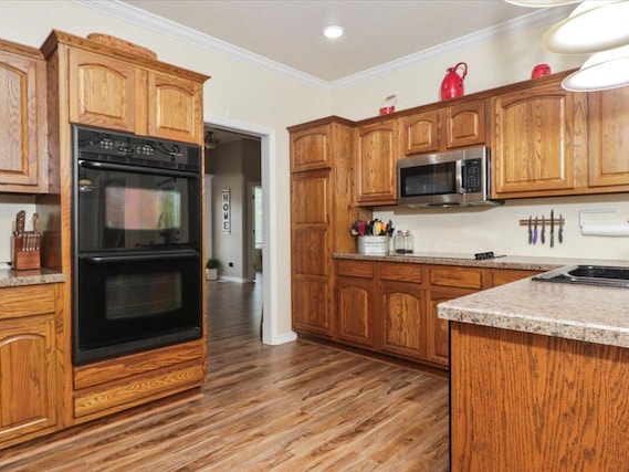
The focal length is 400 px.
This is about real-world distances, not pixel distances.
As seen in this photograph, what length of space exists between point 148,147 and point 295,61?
1.95 meters

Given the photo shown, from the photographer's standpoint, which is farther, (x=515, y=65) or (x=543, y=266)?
(x=515, y=65)

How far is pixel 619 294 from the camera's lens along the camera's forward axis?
120cm

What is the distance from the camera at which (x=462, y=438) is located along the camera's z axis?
3.65 feet

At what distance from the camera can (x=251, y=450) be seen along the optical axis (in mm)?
2039

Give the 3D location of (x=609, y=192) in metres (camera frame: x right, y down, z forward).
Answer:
(1.86, -0.27, 2.50)

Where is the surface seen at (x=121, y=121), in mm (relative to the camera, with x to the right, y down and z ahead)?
(-1126, -669, 2337)

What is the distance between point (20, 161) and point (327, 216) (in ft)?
7.48

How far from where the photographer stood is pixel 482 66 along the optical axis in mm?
3299

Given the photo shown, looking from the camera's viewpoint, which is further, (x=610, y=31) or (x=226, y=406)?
(x=226, y=406)

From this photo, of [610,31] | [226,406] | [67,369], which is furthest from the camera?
[226,406]

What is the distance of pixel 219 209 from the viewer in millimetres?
8416

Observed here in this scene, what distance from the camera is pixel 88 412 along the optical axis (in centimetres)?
219

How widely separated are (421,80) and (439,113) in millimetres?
657

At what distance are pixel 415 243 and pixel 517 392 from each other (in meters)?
2.80

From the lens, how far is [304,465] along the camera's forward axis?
1903mm

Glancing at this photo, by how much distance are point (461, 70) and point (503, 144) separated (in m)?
0.94

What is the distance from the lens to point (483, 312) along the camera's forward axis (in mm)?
1023

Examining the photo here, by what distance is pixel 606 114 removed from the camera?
244 centimetres

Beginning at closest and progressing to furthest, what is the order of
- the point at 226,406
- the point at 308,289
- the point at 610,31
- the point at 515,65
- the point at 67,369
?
the point at 610,31
the point at 67,369
the point at 226,406
the point at 515,65
the point at 308,289

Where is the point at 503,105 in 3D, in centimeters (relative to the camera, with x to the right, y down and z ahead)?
(136, -94, 286)

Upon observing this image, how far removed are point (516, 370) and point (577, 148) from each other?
215cm

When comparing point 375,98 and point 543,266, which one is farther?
point 375,98
